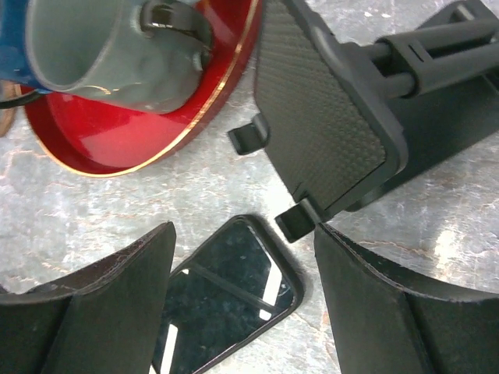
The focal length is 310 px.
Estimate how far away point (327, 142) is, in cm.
9.7
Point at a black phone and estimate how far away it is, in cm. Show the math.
Position in the image: (236, 287)
Edges: (182, 262), (240, 346)
Apparent size = √((240 − 182)² + (346 − 262)²) = 102 px
Real size ≈ 7.4 cm
Distance from the camera = focal length × real size ÷ apparent size = 310 × 7.4 ÷ 102 = 22.5 cm
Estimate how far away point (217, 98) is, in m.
0.212
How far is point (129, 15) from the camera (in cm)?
16.2
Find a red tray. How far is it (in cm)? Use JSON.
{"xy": [94, 138], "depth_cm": 29.9}
